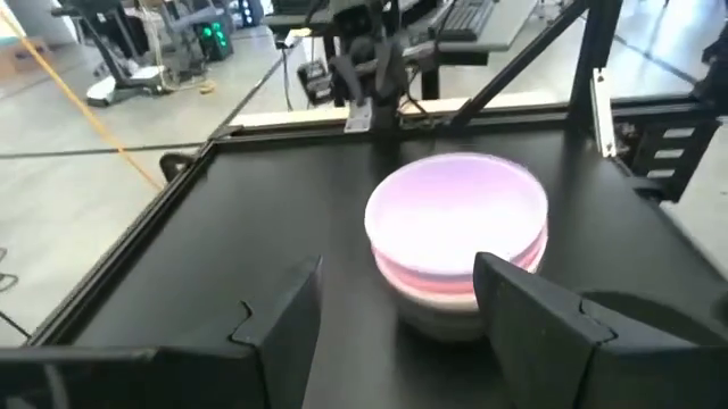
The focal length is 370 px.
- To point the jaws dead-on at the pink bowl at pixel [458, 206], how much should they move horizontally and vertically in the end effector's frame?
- Shift 3.1 inches to the right and 2.6 inches down.
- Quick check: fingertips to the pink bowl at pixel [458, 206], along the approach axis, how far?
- Around 9.7 inches to go.
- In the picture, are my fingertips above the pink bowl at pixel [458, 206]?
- No.
